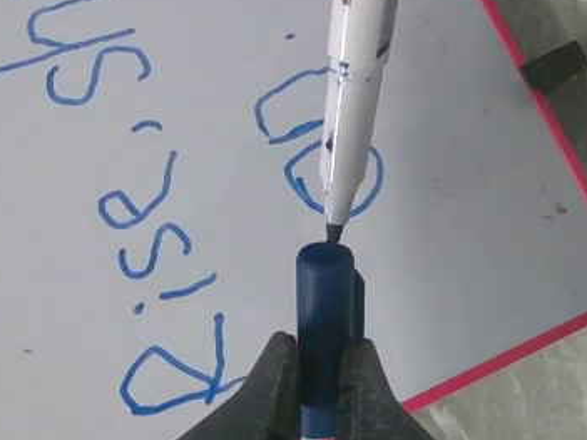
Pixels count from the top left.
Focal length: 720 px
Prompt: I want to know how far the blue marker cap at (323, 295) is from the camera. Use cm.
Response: It's 13.3cm away.

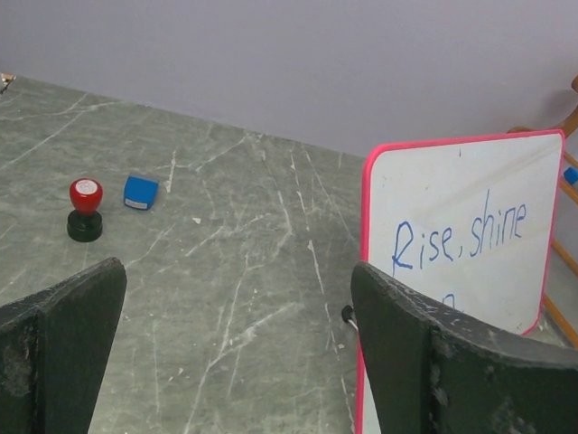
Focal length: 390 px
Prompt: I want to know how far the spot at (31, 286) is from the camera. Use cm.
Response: It's 39.4cm away.

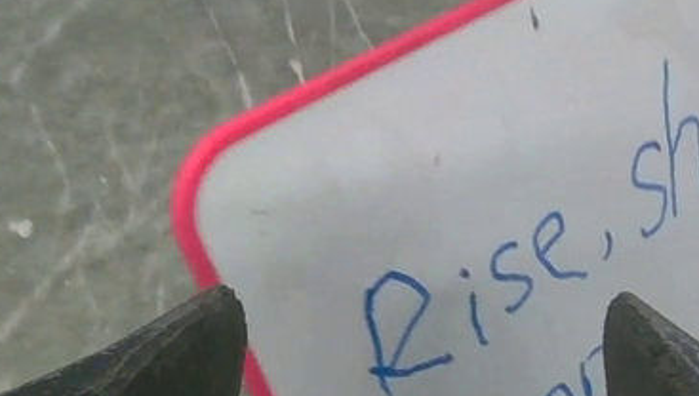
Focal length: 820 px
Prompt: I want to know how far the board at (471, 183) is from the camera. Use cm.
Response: It's 28.4cm away.

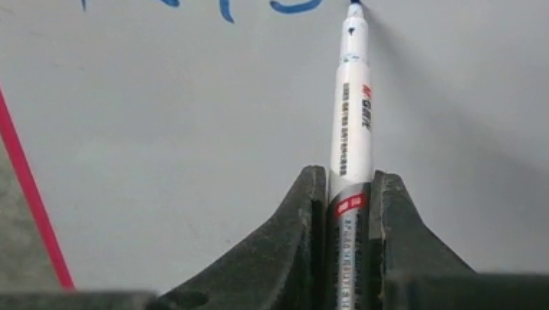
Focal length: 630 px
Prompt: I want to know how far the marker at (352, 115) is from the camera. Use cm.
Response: It's 14.8cm away.

